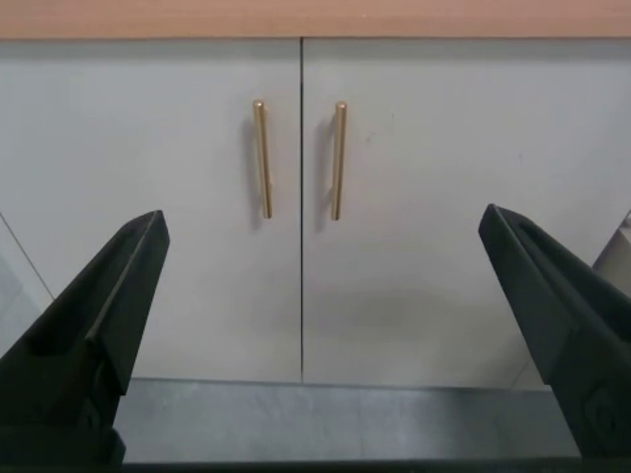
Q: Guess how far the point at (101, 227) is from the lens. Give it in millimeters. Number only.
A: 514
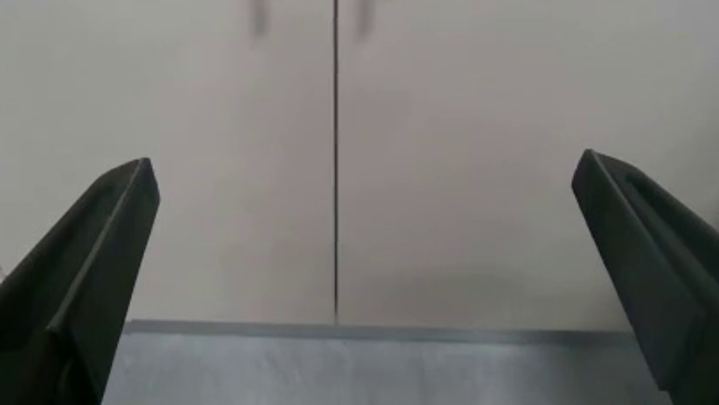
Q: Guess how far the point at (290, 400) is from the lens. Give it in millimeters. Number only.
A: 755
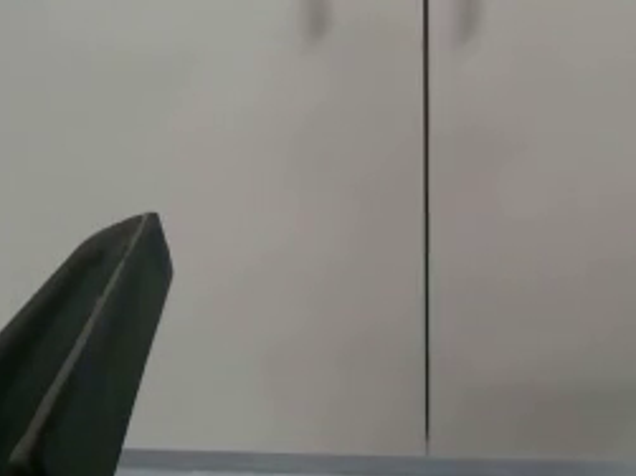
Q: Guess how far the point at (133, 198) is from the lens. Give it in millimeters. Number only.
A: 521
